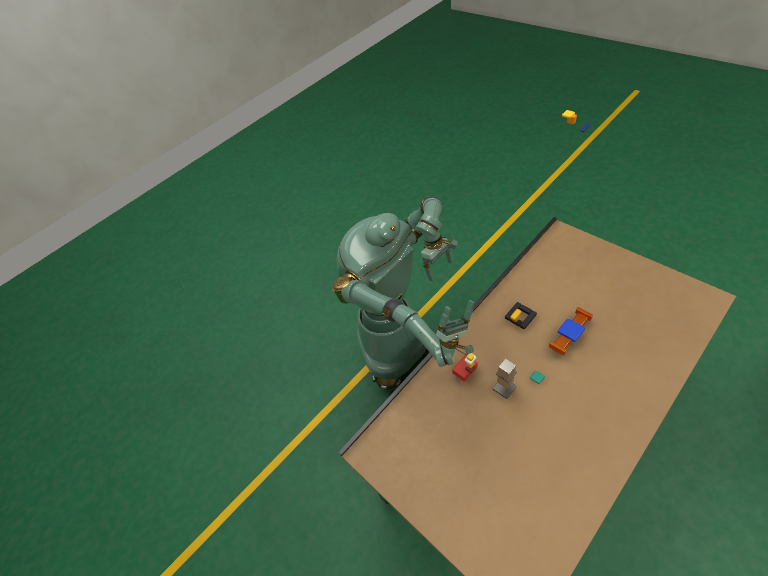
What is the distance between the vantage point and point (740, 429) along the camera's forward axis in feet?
8.018

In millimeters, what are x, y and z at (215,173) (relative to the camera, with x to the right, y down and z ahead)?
(-1746, -1187, 4689)

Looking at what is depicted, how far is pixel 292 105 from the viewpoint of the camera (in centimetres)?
530.9

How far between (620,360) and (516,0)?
17.425ft

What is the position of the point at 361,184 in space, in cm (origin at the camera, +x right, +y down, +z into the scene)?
(-21.0, -96.5, 421.7)

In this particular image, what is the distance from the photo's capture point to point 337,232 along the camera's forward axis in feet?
12.690

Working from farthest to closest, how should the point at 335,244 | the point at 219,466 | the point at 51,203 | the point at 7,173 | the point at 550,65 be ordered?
the point at 550,65 > the point at 51,203 > the point at 7,173 > the point at 335,244 > the point at 219,466

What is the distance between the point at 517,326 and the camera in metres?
2.148

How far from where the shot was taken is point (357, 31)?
6.219m

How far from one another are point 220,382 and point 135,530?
3.136 ft

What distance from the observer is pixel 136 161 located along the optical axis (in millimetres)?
4897

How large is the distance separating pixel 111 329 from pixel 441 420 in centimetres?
292.4

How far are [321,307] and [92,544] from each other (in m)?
1.958

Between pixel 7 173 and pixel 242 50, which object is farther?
pixel 242 50

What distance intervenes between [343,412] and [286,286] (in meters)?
1.195

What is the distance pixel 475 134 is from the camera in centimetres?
442.3

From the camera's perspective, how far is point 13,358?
354.8 centimetres

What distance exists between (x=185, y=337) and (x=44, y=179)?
245.5 centimetres

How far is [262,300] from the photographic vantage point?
352.5 cm

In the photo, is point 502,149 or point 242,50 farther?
point 242,50

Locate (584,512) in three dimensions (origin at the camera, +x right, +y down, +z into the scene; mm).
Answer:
(725, 812, 1636)

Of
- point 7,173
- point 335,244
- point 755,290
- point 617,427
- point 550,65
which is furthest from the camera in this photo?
point 550,65

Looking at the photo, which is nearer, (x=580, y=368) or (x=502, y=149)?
(x=580, y=368)
